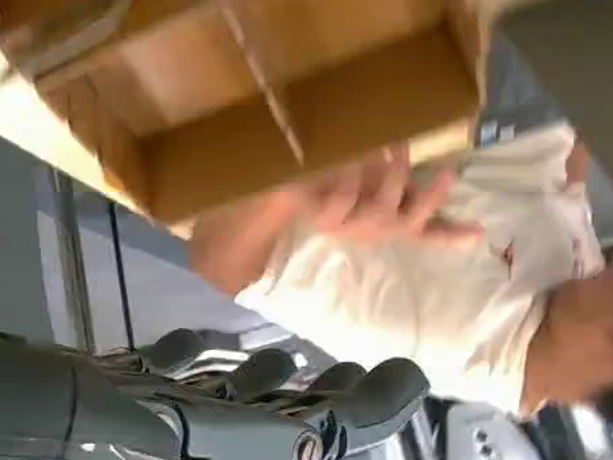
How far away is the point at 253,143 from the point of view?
341 mm

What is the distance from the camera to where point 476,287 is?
2.469ft

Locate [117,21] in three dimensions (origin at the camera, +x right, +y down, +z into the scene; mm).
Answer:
(-84, -92, 254)

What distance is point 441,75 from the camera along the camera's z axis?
0.322 m

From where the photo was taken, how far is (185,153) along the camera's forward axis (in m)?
0.350

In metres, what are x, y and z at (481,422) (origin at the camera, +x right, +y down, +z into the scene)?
(0.536, 0.596, 1.864)

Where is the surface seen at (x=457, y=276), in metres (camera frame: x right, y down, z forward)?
(0.184, 0.059, 0.749)

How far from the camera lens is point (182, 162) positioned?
0.348 meters

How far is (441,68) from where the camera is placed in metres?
0.323

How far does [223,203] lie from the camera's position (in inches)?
13.06

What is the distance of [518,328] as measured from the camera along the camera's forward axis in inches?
29.47

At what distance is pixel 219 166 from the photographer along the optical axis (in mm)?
340
